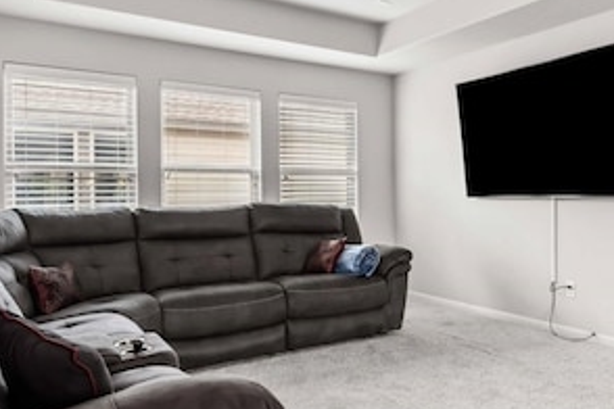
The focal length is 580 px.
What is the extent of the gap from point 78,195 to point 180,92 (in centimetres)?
119

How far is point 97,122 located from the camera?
512 cm

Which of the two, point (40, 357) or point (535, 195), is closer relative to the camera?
point (40, 357)

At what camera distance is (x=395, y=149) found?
632cm

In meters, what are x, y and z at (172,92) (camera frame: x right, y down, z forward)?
(-1.11, -0.97, 5.38)

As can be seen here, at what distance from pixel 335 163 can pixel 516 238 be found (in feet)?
6.98

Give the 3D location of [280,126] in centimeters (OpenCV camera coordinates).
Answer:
(-20, -76, 581)

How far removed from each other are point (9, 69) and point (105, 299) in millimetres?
2071

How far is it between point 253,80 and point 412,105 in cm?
163

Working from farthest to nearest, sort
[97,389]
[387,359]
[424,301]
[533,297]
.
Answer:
1. [424,301]
2. [533,297]
3. [387,359]
4. [97,389]

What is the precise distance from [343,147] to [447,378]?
327 centimetres

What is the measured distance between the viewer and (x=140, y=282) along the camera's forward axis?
14.1ft

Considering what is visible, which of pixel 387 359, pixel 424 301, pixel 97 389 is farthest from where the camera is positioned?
pixel 424 301

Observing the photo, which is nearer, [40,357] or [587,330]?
[40,357]

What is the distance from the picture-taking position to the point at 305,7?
513 centimetres

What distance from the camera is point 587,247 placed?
13.4 ft

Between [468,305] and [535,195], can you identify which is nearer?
[535,195]

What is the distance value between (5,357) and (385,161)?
5010 mm

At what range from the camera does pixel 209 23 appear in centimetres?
482

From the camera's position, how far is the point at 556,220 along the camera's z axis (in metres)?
4.35

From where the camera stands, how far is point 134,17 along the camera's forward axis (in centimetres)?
464

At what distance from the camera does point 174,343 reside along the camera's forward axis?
383 centimetres

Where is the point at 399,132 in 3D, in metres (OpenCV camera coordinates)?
(1.04, -0.78, 6.24)
